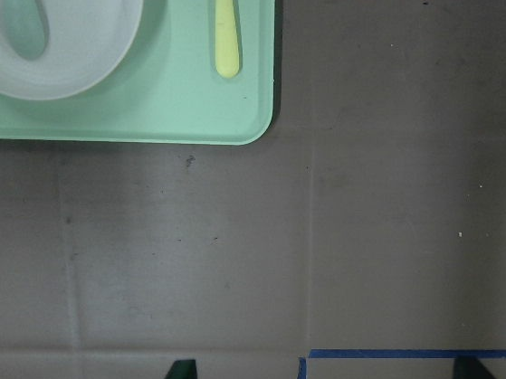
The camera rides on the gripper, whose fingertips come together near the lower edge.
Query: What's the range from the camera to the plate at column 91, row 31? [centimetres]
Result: 38.7
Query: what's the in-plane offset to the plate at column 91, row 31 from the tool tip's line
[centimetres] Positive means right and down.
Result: [-19.9, -20.8]
